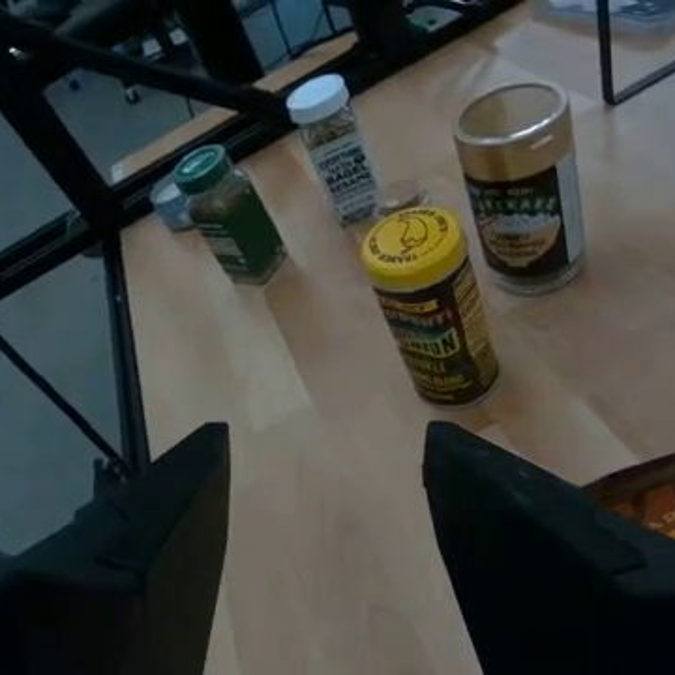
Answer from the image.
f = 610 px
the jar at <229, 214> - width: 5.2 centimeters
the jar at <229, 214> depth (from camera): 45.7 centimeters
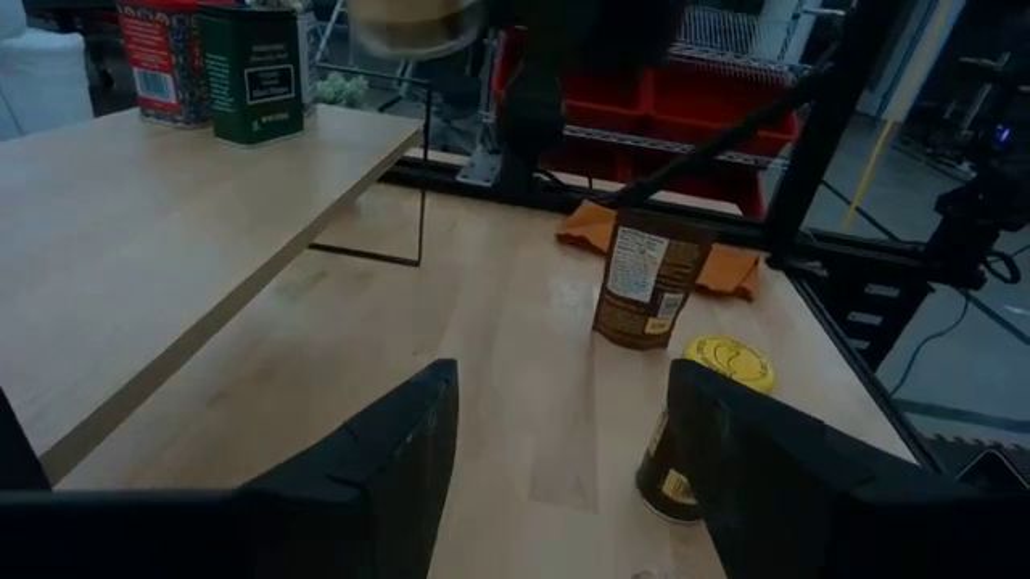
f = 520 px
the brown packet at <660, 248> - width: 7.3 centimeters
the brown packet at <660, 248> depth (from camera): 42.1 centimeters
